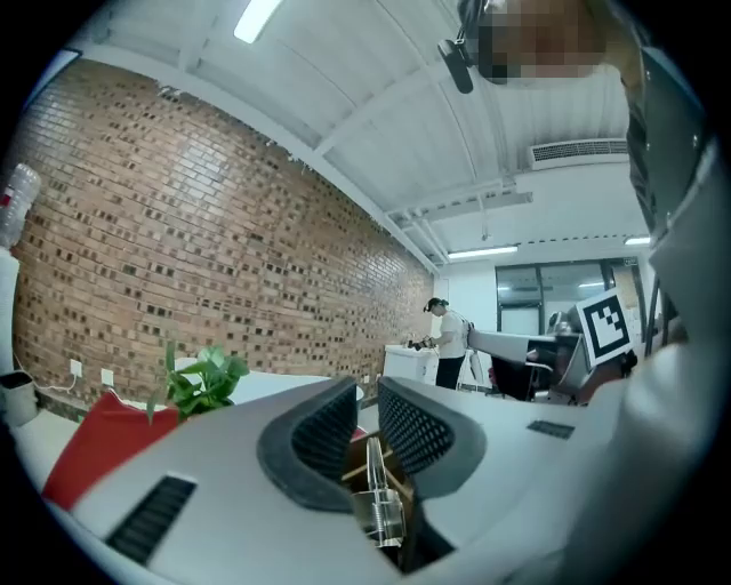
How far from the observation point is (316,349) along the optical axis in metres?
1.96

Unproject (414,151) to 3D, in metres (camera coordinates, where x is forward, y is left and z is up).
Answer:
(2.071, -0.662, 2.024)

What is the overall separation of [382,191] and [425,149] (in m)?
1.16

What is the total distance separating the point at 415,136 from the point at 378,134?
0.50 meters

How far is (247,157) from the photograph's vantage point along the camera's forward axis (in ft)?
4.25

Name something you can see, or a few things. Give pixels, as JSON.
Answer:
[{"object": "clip", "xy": [380, 503]}]

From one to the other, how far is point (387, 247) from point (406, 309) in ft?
4.69

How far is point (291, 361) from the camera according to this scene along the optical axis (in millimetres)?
1698

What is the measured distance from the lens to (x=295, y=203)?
177.5 cm

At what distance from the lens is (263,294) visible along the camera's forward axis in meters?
1.50

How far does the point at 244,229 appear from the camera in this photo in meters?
1.36

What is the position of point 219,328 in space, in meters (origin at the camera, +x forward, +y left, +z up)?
(1.181, 1.256, -0.323)

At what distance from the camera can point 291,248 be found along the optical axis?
5.726 ft

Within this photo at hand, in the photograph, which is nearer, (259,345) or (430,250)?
(259,345)

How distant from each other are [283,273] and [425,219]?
2.71 m

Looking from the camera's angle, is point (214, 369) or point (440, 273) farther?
point (440, 273)

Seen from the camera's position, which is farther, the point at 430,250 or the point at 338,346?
the point at 430,250

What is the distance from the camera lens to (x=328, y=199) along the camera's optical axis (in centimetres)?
215.3
